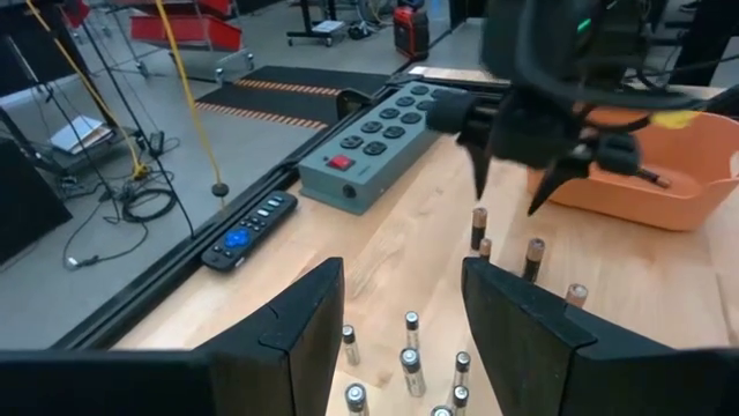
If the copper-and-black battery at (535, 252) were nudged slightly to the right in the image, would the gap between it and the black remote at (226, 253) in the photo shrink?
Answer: no
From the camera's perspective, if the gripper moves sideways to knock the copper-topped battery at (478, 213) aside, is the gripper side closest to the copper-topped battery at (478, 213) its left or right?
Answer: right
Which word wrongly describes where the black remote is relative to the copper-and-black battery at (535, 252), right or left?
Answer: right
